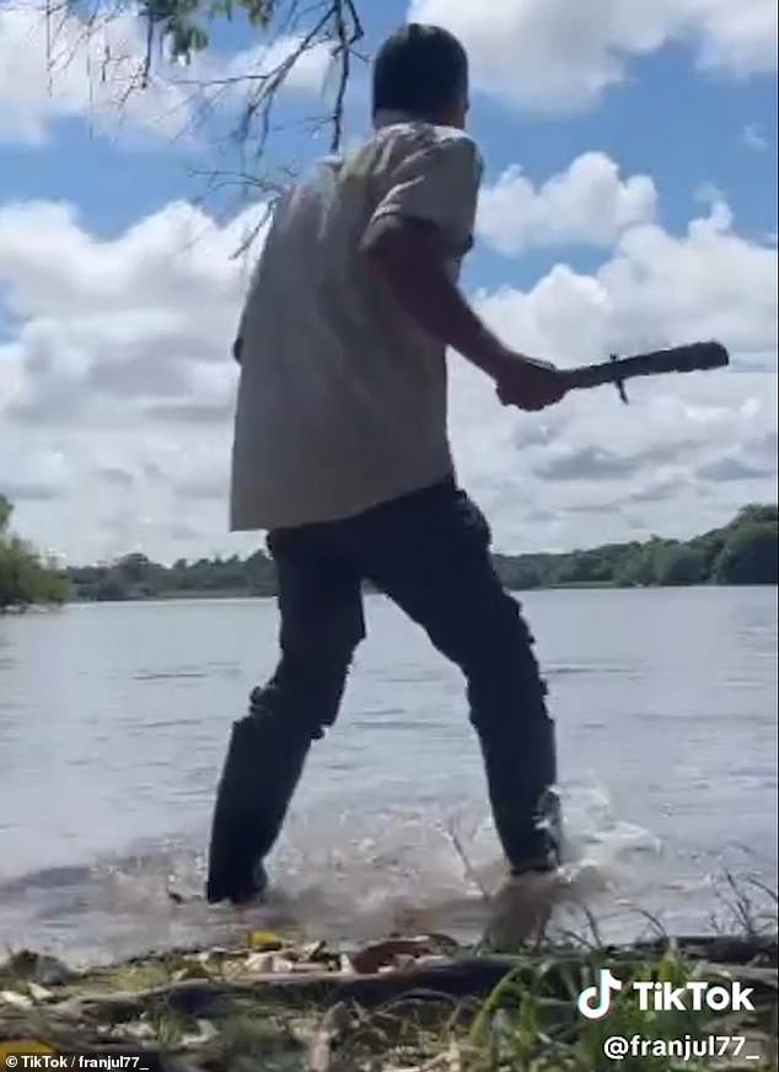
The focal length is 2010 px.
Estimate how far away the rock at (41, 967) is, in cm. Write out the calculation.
Endpoints: (0, 962), (73, 973)
True span: about 7.4 cm
Span in the image = sqrt((73 - 0)^2 + (973 - 962)^2) = 74 px
Distance = focal length * true span / span in the image = 2010 * 7.4 / 74 = 201.0 cm
